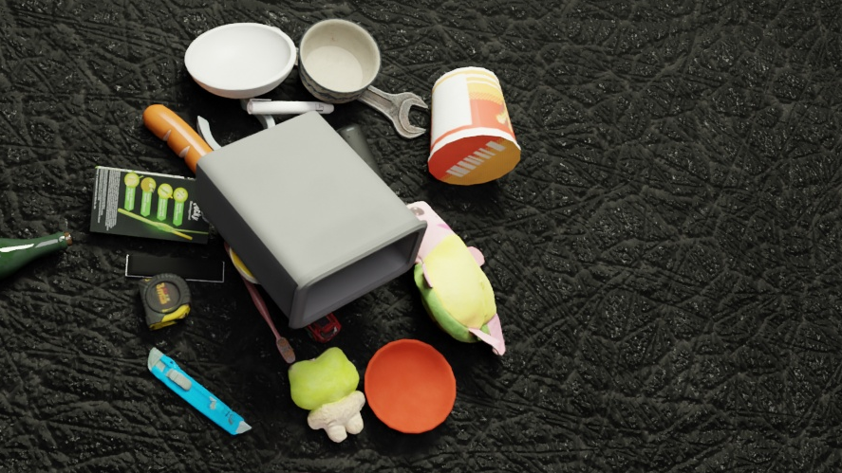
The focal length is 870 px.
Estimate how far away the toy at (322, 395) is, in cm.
110.0
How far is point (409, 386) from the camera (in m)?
1.11
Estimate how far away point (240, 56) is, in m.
1.16
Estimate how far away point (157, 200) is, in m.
1.10
